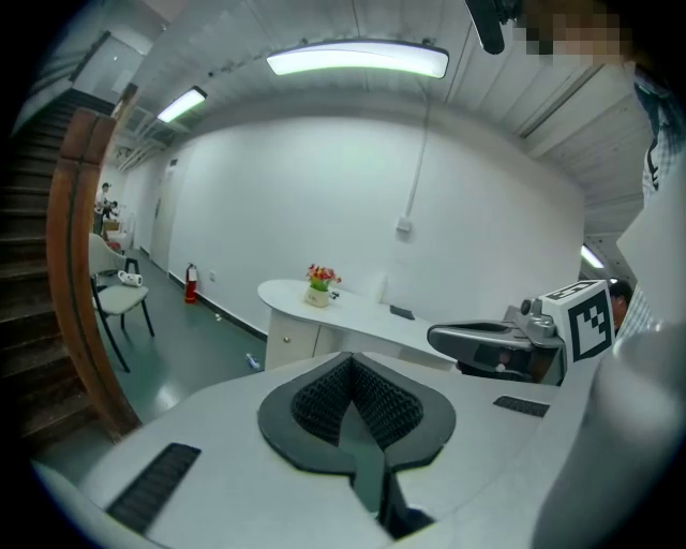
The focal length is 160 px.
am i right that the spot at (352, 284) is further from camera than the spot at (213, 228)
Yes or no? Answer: No.
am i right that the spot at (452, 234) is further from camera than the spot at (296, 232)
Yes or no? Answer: No.
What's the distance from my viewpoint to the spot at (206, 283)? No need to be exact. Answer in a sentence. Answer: That's 1.6 m.
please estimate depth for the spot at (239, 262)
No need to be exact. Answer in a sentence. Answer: It's about 1.4 m away.
